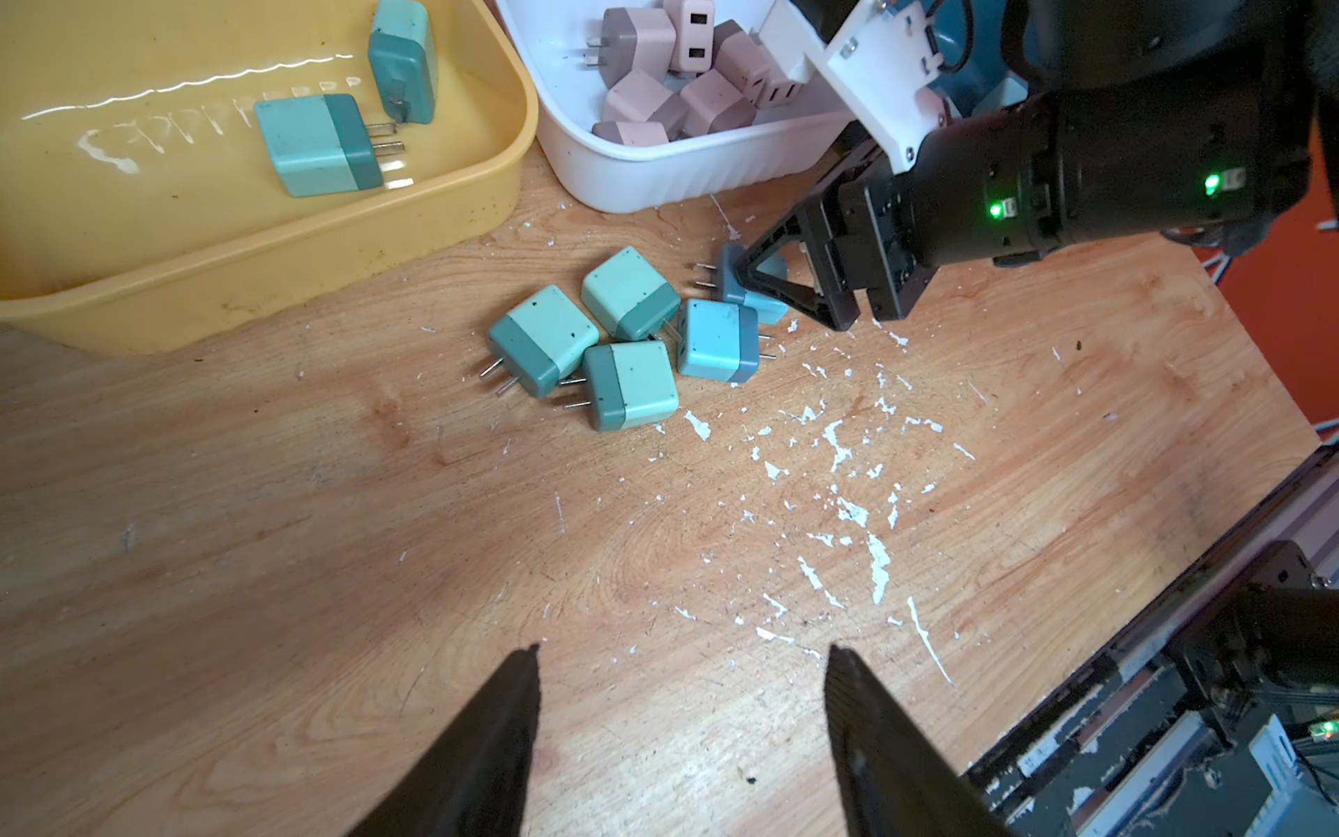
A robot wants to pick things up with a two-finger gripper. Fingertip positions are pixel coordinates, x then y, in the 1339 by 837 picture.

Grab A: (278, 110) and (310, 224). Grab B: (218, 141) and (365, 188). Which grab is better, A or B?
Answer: A

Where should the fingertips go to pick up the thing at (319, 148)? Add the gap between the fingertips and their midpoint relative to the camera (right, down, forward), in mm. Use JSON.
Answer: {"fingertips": [[258, 170], [397, 152]], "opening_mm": 68, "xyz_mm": [-193, -127, 261]}

